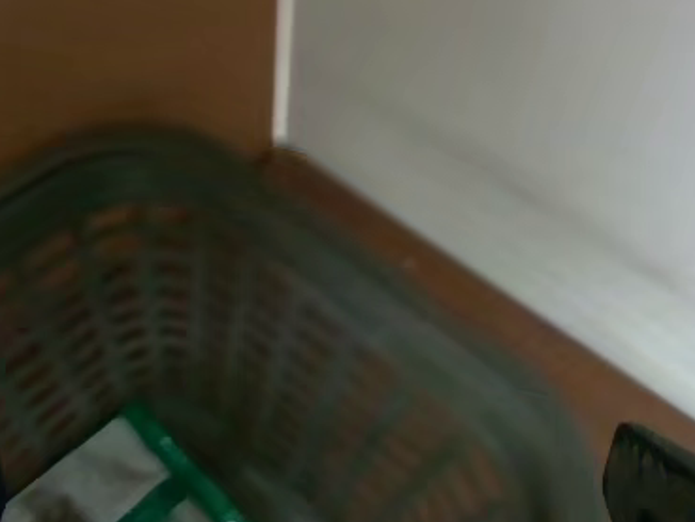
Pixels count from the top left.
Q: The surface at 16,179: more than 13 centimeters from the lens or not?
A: yep
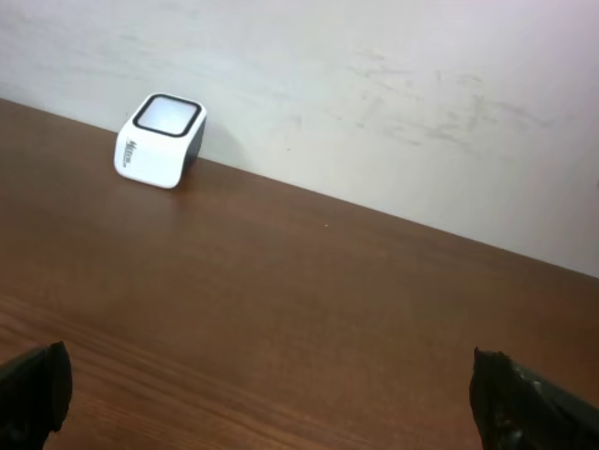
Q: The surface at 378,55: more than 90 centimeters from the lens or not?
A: nope
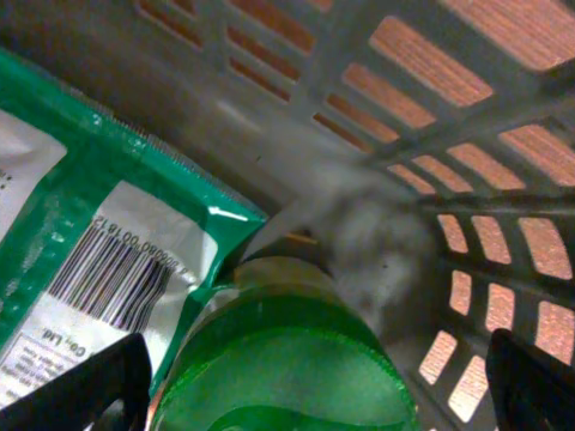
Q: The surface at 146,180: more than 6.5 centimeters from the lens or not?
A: yep
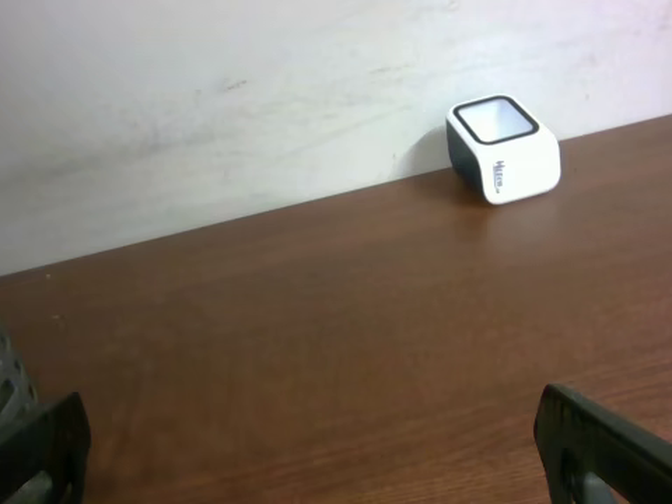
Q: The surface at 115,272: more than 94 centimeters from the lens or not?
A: nope
